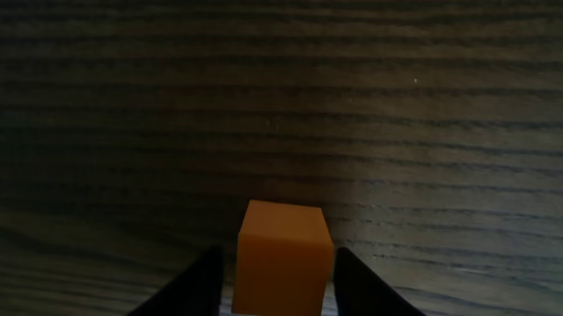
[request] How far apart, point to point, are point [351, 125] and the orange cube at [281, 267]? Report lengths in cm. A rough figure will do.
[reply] approximately 5 centimeters
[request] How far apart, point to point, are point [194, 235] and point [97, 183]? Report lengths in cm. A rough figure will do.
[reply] approximately 4 centimeters
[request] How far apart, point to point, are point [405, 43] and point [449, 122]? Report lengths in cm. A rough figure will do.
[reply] approximately 3 centimeters
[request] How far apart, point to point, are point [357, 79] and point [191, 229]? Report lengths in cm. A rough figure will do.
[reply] approximately 8 centimeters
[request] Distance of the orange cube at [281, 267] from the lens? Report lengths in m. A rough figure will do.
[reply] approximately 0.08 meters
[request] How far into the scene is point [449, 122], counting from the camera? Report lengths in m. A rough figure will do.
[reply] approximately 0.10 meters
